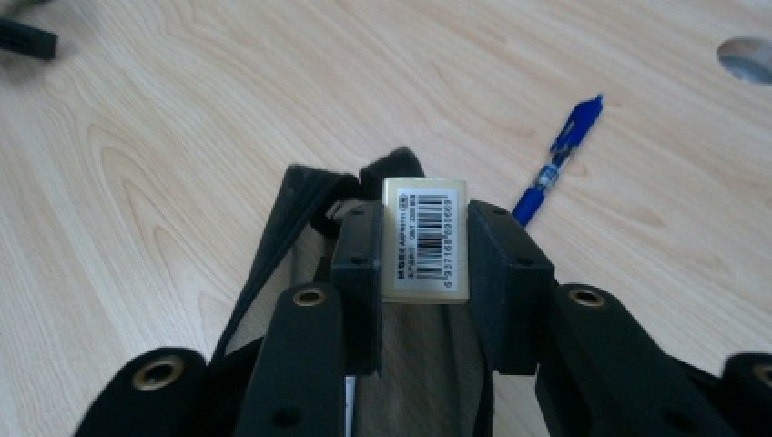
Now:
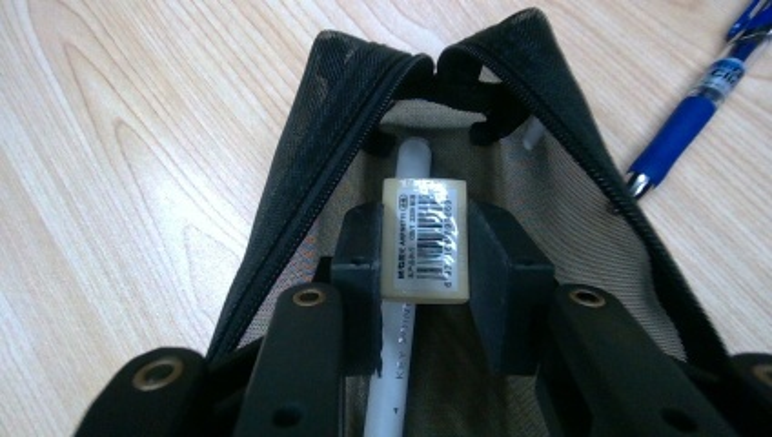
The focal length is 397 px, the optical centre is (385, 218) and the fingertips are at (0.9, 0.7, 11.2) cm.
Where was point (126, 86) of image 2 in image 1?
[164, 205]
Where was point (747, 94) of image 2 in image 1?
[568, 184]
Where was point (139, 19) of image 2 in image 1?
[175, 161]
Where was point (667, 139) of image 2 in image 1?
[515, 214]
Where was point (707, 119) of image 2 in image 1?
[541, 201]
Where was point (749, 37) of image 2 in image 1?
[560, 151]
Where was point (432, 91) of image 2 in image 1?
[362, 194]
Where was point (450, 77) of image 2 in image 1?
[370, 184]
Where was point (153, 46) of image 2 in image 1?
[184, 178]
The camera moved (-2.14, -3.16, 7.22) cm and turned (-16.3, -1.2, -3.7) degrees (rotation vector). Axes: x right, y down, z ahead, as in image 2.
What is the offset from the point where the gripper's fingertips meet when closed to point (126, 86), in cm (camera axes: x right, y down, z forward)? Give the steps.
Match in image 1: (164, 205)
Lens distortion: small
With the camera's turn undone = (164, 205) rotated by (16.3, 1.2, 3.7) degrees = (168, 74)
Parallax in x = 168 − 126 = 42 px
Pixels from centre = 168 − 385 = -217 px
Depth = (focal length × move right − pixels from centre × move ahead) / parallax = (397 × (-2.14) − (-217) × 7.22) / 42 = (-849.58 − (-1566.74)) / 42 = 717.16 / 42 = 17.1 cm
Right of the camera = (x − centre x) × depth / focal length = (126 − 385) × 17.1 / 397 = -11.2 cm
Down from the camera = (y − centre y) × depth / focal length = (86 − 218) × 17.1 / 397 = -5.7 cm
From the fingertips = (right, down, depth) − fingertips = (-11.2, -5.7, 17.1) − (0.9, 0.7, 11.2) = (-12.1, -6.4, 5.9) cm
Between the fingers? no
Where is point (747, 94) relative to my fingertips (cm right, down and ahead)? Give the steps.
Match in image 1: (568, 184)
Lens distortion: small
With the camera's turn undone = (568, 184) rotated by (16.3, 1.2, 3.7) degrees = (596, 77)
Parallax in x = 596 − 747 = -151 px
Pixels from centre = 596 − 385 = 211 px
Depth = (focal length × move right − pixels from centre × move ahead) / parallax = (397 × (-2.14) − 211 × 7.22) / (-151) = (-849.58 − 1523.42) / (-151) = -2373 / (-151) = 15.7 cm
Right of the camera = (x − centre x) × depth / focal length = (747 − 385) × 15.7 / 397 = 14.3 cm
Down from the camera = (y − centre y) × depth / focal length = (94 − 218) × 15.7 / 397 = -4.9 cm
From the fingertips = (right, down, depth) − fingertips = (14.3, -4.9, 15.7) − (0.9, 0.7, 11.2) = (13.4, -5.6, 4.5) cm
Between the fingers? no
